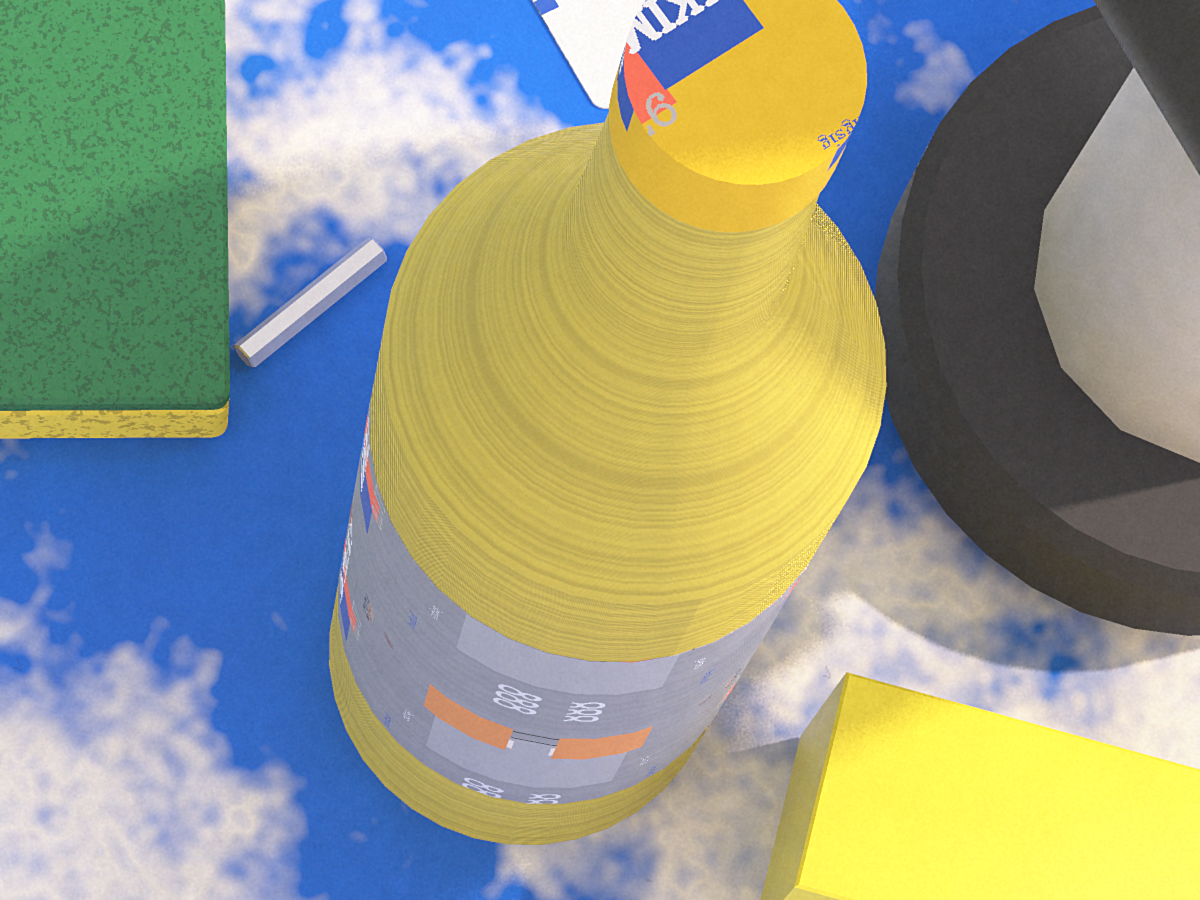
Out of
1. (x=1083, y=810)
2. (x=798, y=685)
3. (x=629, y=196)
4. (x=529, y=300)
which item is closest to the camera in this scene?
(x=629, y=196)

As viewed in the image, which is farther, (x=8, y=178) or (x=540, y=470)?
(x=8, y=178)

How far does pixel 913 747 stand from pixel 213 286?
16.1 centimetres

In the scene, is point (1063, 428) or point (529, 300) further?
point (1063, 428)

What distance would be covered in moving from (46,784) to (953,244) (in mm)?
202

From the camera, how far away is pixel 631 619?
1.942 ft

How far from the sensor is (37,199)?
2.494 ft

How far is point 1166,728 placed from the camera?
2.561 feet

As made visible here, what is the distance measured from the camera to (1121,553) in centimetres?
75.3

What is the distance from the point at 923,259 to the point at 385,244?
10.8cm

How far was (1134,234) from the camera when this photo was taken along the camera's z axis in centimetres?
70.1

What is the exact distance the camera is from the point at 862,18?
817 millimetres

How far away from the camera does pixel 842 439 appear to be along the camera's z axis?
58.1 cm

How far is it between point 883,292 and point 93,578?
0.17 meters

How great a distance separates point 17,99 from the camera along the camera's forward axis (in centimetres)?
76.6

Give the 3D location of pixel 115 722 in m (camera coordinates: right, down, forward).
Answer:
(-0.093, 0.052, 0.758)

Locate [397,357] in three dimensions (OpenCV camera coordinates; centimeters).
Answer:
(-3.0, -1.4, 58.5)
